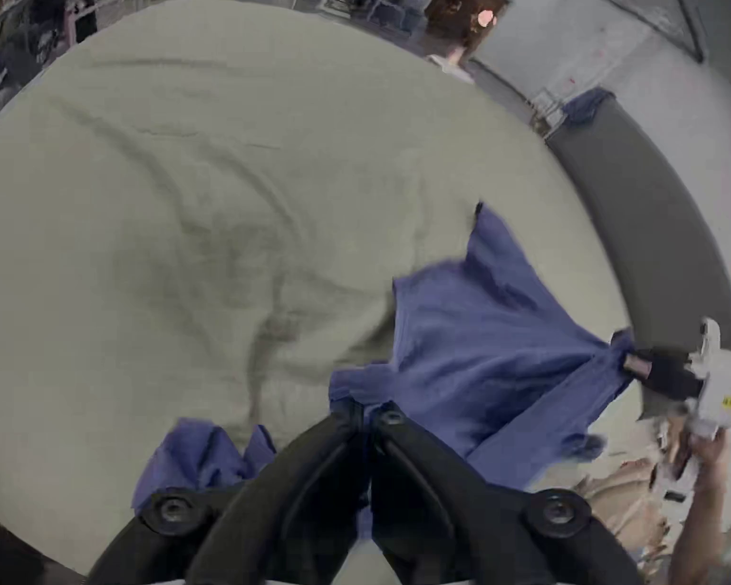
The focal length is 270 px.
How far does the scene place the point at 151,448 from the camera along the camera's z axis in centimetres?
15.0

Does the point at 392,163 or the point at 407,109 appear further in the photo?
the point at 407,109

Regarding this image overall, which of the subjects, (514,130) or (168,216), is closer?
(168,216)

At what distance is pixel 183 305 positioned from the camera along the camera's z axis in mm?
205

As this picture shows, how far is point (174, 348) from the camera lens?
0.620 ft

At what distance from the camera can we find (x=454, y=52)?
421.8 centimetres

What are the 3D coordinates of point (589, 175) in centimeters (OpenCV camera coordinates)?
(108.9, -55.1, 93.2)

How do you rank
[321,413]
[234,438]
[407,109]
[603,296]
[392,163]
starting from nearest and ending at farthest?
1. [234,438]
2. [321,413]
3. [392,163]
4. [407,109]
5. [603,296]

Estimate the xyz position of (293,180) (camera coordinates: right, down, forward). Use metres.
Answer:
(-0.088, -0.138, 0.306)

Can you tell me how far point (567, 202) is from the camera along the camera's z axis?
832 mm

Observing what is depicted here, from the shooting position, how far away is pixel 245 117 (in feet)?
1.027

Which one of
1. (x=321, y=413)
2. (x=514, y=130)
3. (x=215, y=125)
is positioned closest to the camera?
(x=321, y=413)

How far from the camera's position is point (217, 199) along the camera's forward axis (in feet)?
0.829

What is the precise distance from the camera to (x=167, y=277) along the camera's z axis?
20.5 centimetres

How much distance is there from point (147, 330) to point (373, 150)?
397 mm

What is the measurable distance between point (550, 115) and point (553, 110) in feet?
0.683

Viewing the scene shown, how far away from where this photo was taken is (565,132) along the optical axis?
1.023 meters

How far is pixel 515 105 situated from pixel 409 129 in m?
6.375

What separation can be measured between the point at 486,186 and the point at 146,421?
66.8 centimetres

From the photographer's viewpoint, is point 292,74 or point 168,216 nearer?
point 168,216

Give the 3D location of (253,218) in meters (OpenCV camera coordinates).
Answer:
(-0.119, -0.078, 0.264)

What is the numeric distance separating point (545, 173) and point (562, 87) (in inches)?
309.25

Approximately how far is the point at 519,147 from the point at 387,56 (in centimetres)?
58.5
